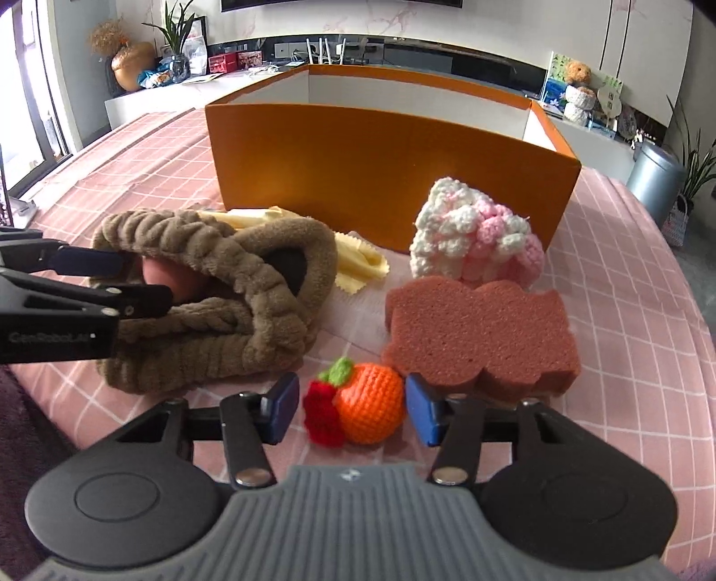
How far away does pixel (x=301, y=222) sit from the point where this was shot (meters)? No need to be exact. 0.21 m
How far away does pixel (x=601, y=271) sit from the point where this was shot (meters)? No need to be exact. 0.28 m
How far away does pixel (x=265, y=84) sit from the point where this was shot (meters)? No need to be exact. 0.30 m
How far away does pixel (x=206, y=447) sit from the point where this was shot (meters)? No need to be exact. 0.16 m
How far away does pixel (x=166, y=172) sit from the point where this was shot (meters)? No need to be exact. 0.40 m
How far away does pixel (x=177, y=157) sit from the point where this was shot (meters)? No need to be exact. 0.43 m
